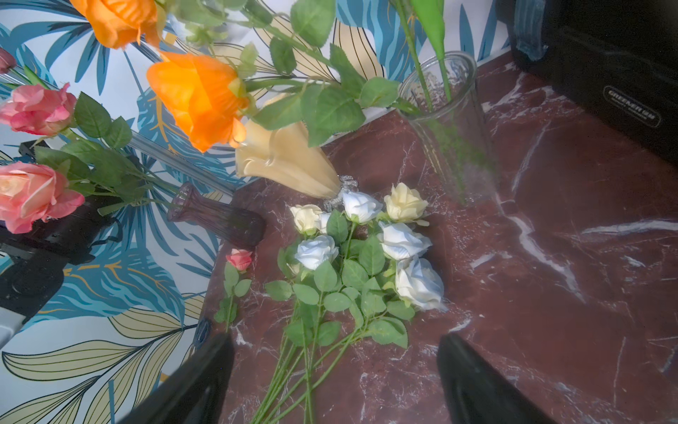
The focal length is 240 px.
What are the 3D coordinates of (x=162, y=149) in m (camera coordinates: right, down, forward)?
(-0.548, -0.176, 0.767)

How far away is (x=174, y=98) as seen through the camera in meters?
0.157

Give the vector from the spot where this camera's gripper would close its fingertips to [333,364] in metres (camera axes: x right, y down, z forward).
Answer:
(0.000, 0.192, 0.301)

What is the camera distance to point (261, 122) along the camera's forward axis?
0.599 ft

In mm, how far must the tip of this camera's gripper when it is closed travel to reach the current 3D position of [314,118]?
146

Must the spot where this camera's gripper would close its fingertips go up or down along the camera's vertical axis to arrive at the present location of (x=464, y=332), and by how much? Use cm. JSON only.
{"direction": "down", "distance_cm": 10.0}

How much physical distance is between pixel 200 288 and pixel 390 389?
0.696 metres

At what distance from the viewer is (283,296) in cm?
44.0

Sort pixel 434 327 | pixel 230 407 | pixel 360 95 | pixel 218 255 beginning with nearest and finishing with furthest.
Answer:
pixel 360 95 < pixel 434 327 < pixel 230 407 < pixel 218 255

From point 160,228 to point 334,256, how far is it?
62.1cm

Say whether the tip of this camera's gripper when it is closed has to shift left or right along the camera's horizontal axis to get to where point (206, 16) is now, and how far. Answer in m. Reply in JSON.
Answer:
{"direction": "left", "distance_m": 0.103}

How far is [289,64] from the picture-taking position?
0.239 meters

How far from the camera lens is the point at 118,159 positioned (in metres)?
0.391

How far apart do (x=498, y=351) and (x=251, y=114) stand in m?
0.359

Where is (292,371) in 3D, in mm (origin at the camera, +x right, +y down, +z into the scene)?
(-76, 282, 443)

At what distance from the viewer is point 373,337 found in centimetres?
37.3

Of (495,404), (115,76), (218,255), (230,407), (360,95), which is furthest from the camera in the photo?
(218,255)

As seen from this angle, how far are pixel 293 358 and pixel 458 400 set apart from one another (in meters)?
0.438

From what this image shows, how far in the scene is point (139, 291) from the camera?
26.16 inches

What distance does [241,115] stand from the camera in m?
0.186

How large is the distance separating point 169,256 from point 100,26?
705mm

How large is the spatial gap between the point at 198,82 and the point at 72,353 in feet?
2.460

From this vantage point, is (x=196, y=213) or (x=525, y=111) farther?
(x=196, y=213)

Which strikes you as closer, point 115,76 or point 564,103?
point 564,103

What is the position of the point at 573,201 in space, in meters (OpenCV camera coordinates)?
(0.298, -0.008, 0.294)

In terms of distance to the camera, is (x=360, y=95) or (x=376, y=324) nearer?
(x=360, y=95)

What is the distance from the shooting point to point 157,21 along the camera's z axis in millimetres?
197
